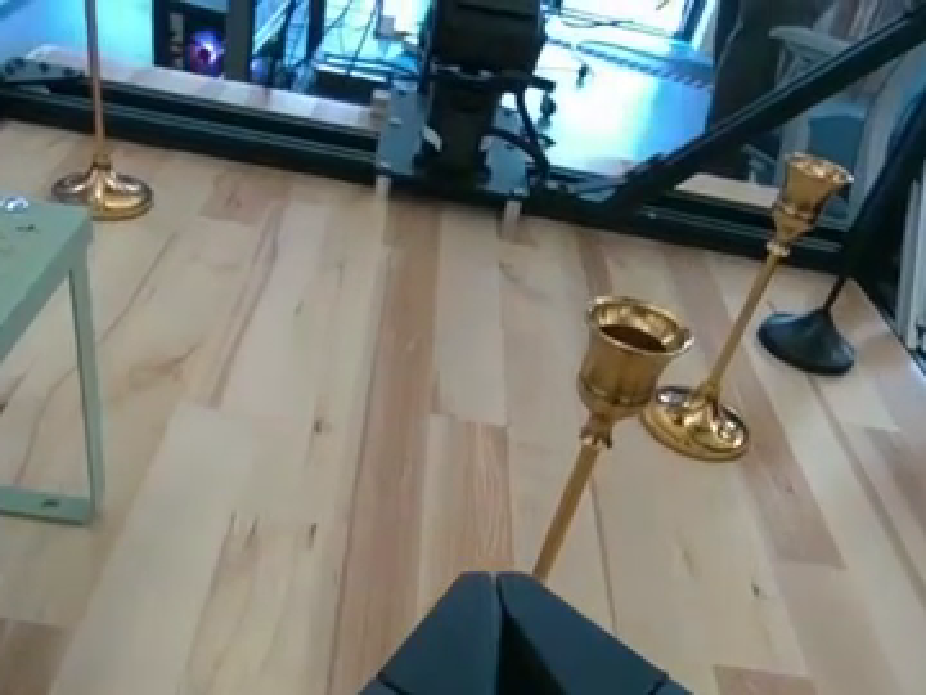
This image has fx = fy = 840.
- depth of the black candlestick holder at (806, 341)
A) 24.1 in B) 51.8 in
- A
